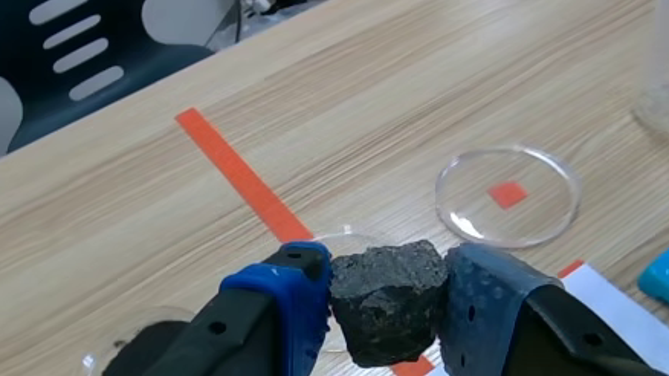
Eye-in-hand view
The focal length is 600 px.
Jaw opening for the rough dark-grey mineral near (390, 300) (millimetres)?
24
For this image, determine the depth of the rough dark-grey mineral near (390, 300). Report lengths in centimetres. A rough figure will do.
13
